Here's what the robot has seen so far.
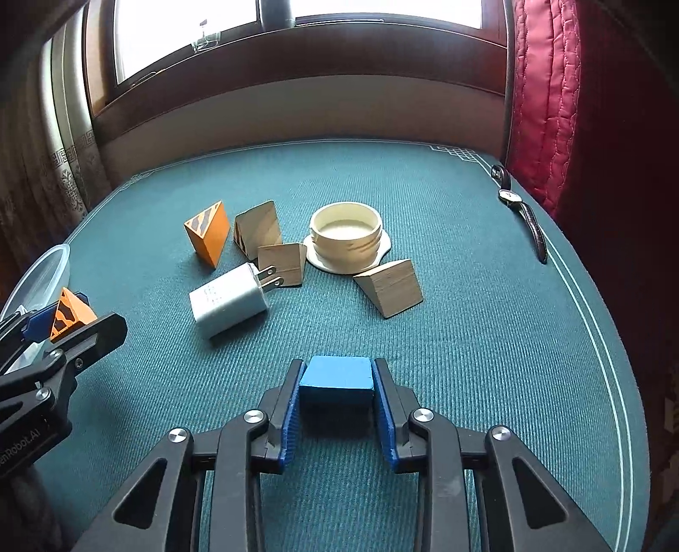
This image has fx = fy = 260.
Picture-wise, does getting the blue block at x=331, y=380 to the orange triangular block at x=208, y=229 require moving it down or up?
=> up
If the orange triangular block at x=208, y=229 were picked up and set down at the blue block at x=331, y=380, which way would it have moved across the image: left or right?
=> right
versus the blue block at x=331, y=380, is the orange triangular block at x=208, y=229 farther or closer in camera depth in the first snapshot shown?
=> farther
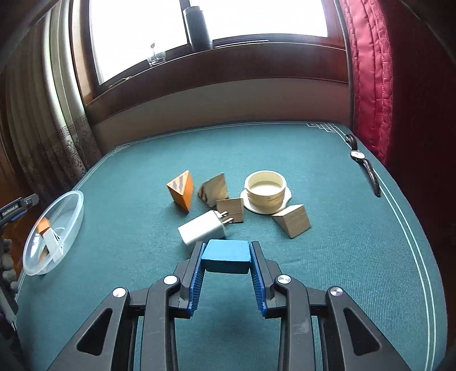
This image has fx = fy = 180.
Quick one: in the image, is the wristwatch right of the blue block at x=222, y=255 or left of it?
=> right
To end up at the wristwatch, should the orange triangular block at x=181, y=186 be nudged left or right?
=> right
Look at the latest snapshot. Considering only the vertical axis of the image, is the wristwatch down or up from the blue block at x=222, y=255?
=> up
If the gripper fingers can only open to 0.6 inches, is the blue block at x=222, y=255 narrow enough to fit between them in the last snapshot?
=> No
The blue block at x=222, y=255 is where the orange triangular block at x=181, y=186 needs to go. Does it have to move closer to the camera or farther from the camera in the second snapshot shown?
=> closer
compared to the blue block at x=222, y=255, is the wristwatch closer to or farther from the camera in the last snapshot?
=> farther
